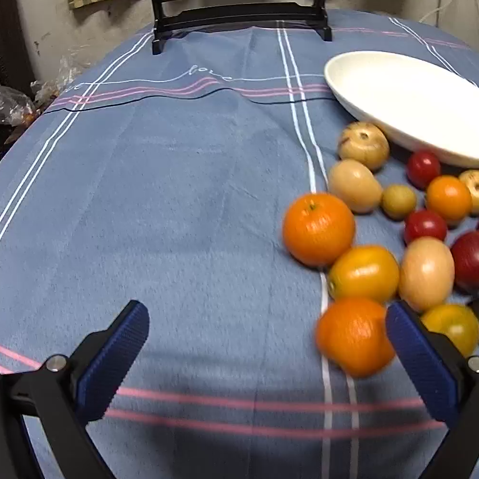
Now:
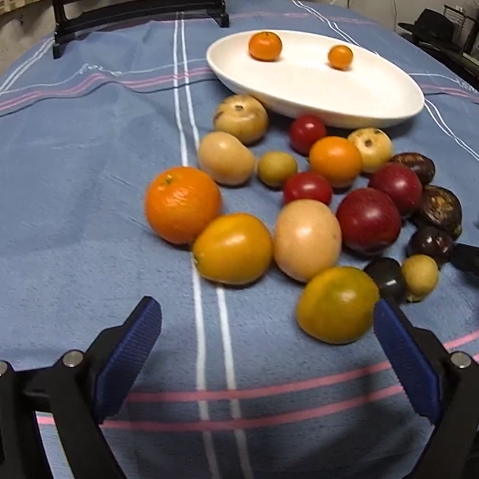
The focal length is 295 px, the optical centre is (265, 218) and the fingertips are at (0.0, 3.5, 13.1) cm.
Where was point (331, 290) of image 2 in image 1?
[447, 324]
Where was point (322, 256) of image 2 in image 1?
[440, 292]
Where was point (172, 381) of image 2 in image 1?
[303, 393]
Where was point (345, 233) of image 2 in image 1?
[457, 272]
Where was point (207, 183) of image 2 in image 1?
[346, 212]
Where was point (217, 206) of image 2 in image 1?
[353, 235]
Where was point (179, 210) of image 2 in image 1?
[322, 236]
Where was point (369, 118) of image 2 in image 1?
out of view
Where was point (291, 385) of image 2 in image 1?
[401, 403]
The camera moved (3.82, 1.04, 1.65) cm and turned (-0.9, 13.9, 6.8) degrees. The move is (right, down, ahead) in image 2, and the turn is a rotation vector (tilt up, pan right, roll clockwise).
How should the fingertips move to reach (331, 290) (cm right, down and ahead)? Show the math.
In image 1: (447, 324)
Lens distortion: too large to triangulate
Depth: about 12.9 cm
Right of the camera: about 3.0 cm
Down from the camera: about 3.3 cm
Offset = (right, down, depth) - fingertips = (3.0, 3.3, 12.9) - (0.0, 3.5, 13.1) = (3.0, -0.2, -0.2) cm
Is that point where the fingertips would close? maybe
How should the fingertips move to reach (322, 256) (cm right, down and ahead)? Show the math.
In image 1: (440, 292)
Lens distortion: too large to triangulate
Depth: about 15.0 cm
Right of the camera = (x - centre x) * depth / focal length = (322 - 265) * 15.0 / 295 = 2.9 cm
Down from the camera = (y - centre y) * depth / focal length = (256 - 218) * 15.0 / 295 = 1.9 cm
Offset = (right, down, depth) - fingertips = (2.9, 1.9, 15.0) - (0.0, 3.5, 13.1) = (2.9, -1.6, 1.9) cm
Is that point where the fingertips would close? no
